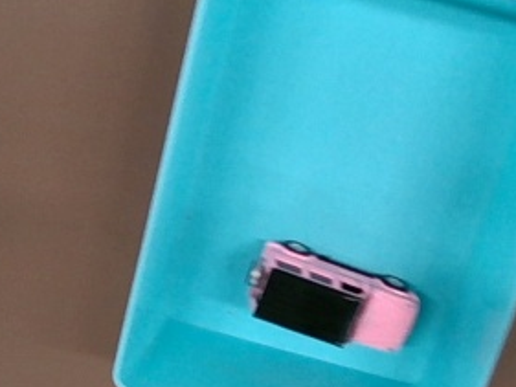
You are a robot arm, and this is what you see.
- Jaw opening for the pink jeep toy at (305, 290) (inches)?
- About 2.2 inches.
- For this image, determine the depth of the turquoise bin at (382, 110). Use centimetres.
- The depth is 51.2 centimetres.
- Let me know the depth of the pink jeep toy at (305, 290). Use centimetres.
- Roughly 50.5 centimetres.
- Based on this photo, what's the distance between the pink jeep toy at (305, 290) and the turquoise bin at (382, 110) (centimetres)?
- Best guess: 14.0 centimetres.
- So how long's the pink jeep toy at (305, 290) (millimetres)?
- It's about 125 millimetres long.
